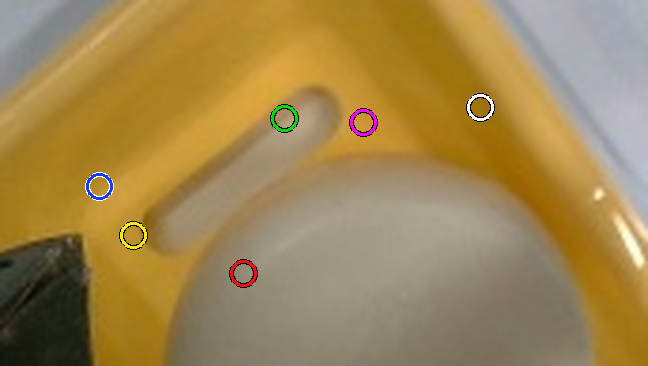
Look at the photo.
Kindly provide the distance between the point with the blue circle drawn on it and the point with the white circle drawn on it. 0.068 metres
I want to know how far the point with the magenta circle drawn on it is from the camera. 0.147 metres
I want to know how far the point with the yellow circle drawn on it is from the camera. 0.149 metres
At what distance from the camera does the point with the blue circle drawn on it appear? 0.147 metres
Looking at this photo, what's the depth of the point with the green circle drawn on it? 0.148 metres
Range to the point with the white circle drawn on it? 0.128 metres
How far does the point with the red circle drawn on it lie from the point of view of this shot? 0.124 metres
